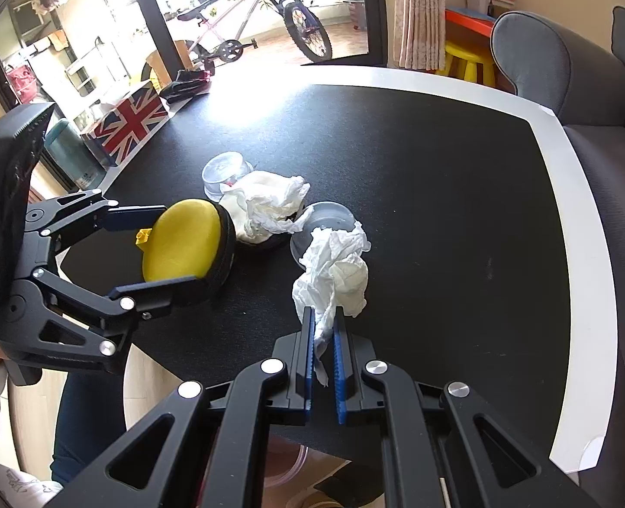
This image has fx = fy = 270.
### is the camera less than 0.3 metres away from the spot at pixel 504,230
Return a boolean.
True

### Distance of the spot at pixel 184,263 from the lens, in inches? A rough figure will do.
Around 6 inches.

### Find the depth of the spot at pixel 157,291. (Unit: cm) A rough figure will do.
The depth is 12 centimetres.

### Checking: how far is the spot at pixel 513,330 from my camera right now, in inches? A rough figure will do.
I'd say 6 inches.

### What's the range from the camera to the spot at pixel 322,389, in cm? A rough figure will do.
Looks like 16 centimetres.

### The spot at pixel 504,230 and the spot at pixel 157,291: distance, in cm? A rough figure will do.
About 27 centimetres.

